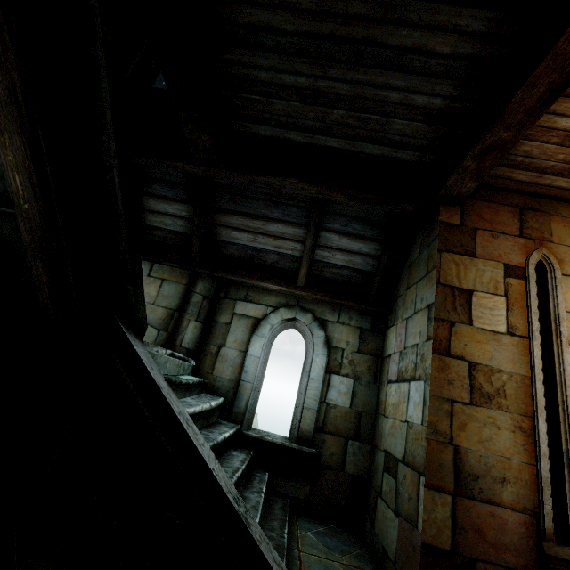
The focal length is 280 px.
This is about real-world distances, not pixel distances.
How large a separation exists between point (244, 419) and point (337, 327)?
212 centimetres

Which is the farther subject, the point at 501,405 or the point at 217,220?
the point at 217,220

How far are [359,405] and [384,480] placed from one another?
109 cm

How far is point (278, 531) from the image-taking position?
3.06 m

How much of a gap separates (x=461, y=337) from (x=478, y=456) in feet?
3.75

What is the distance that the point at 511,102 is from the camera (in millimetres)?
2453

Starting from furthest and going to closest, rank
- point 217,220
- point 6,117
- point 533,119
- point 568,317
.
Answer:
point 217,220 → point 568,317 → point 533,119 → point 6,117

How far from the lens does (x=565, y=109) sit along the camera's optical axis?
2.74 m

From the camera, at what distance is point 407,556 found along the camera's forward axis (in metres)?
2.70

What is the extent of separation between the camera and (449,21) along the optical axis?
92.2 inches

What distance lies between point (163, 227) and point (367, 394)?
448cm

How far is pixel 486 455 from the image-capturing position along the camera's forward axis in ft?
9.04

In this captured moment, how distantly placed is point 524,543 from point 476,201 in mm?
3623

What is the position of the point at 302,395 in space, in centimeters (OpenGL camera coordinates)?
(28, -180, -462)

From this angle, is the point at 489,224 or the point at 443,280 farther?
the point at 489,224

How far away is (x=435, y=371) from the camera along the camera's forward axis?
3.02 m

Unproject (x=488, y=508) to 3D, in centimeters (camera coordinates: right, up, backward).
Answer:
(186, -204, -261)

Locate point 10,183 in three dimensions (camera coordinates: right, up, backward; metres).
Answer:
(-1.94, 0.71, -2.02)

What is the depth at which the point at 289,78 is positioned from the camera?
10.1 feet

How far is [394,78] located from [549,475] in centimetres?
410

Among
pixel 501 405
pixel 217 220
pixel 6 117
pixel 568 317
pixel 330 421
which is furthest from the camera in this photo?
pixel 217 220

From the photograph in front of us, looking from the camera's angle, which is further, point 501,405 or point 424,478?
point 501,405

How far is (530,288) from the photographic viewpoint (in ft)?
10.8
